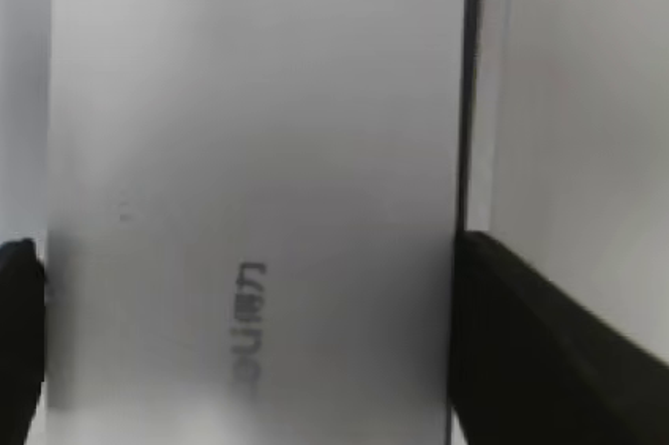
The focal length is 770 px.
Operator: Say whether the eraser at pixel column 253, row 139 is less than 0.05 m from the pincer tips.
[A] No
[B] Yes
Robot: [B]
